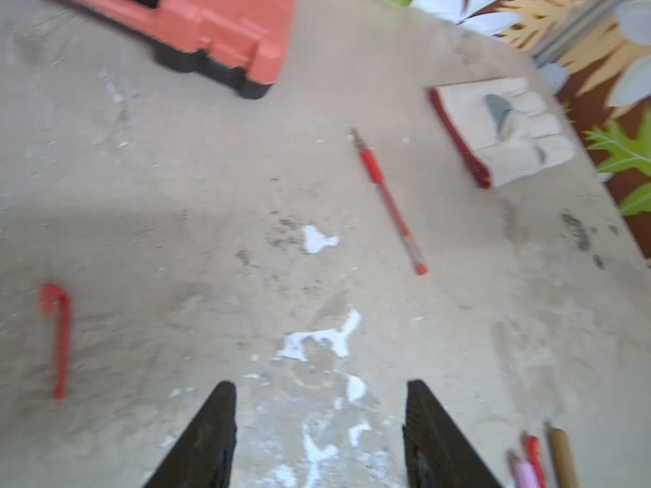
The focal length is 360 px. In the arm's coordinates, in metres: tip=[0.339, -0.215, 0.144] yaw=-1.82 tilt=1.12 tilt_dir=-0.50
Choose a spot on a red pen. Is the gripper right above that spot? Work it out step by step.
Red pen: pixel (361, 145)
Going straight down, the gripper lands at: (207, 432)
Offset right in the picture ~ 0.101 m
Offset up in the picture ~ 0.215 m
Picture right, in the arm's axes = (cos(yaw), sin(yaw)) = (cos(-1.82), sin(-1.82)) = (-0.247, -0.969)
Picture up, in the arm's axes = (-sin(yaw), cos(yaw)) = (0.969, -0.247)
Move = offset right * picture right + offset up * picture up = 0.101 * (-0.247, -0.969) + 0.215 * (0.969, -0.247) = (0.183, -0.151) m
Goal = tip + move = (0.339, -0.215) + (0.183, -0.151) = (0.522, -0.366) m
Length of the move = sqrt(0.183**2 + (-0.151)**2) = 0.237 m
Lined up (within 0.02 m)? 0.237 >= 0.02, so no
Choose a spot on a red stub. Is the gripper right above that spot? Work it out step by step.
Red stub: pixel (56, 300)
Going straight down, the gripper lands at: (207, 432)
Offset right in the picture ~ -0.084 m
Offset up in the picture ~ 0.052 m
Picture right, in the arm's axes = (cos(yaw), sin(yaw)) = (cos(-1.82), sin(-1.82)) = (-0.247, -0.969)
Picture up, in the arm's axes = (-sin(yaw), cos(yaw)) = (0.969, -0.247)
Move = offset right * picture right + offset up * picture up = -0.084 * (-0.247, -0.969) + 0.052 * (0.969, -0.247) = (0.071, 0.069) m
Goal = tip + move = (0.339, -0.215) + (0.071, 0.069) = (0.410, -0.146) m
Length of the move = sqrt(0.071**2 + 0.069**2) = 0.099 m
Lined up (within 0.02 m)? 0.099 >= 0.02, so no
